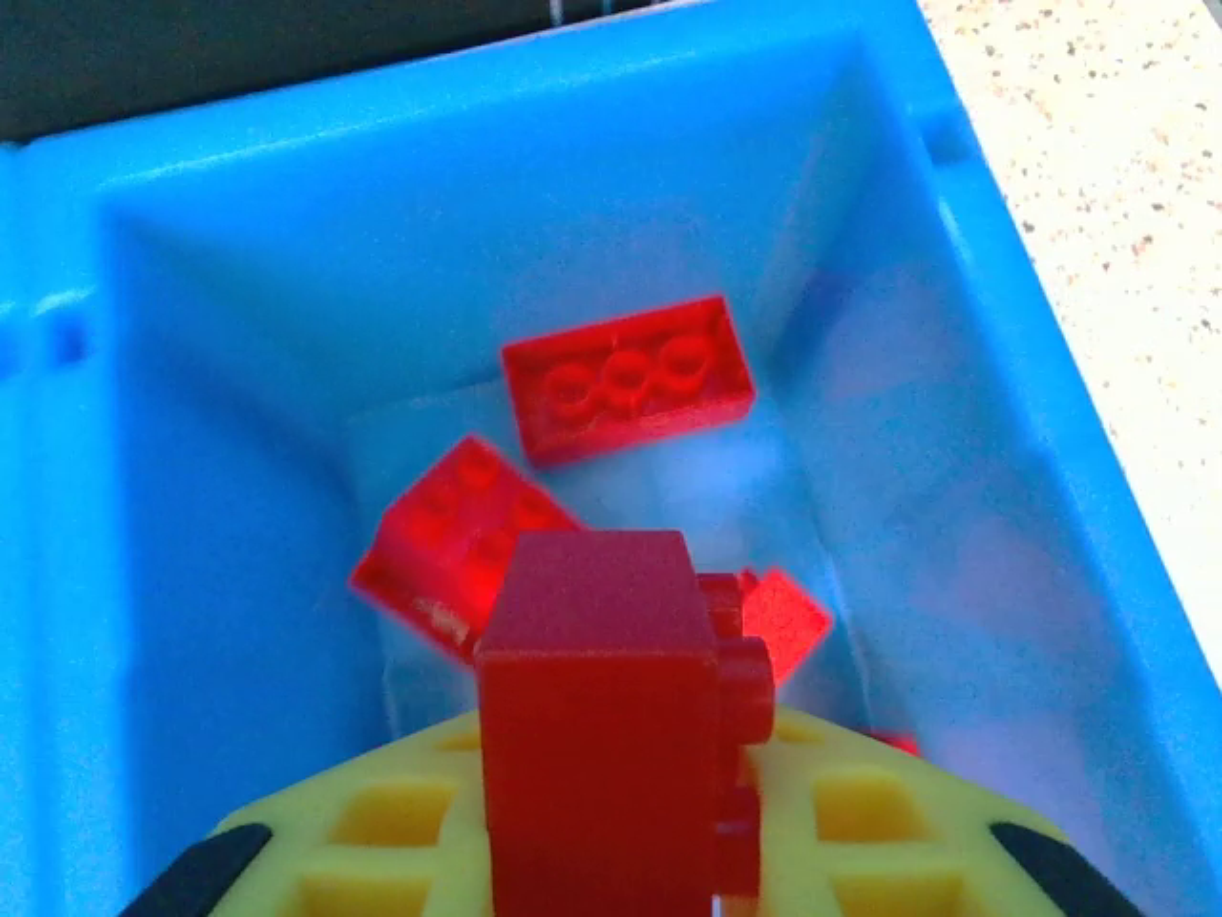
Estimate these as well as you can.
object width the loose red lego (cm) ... 3.5
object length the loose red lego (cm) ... 6.3
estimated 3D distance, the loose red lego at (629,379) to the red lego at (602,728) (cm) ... 15.5
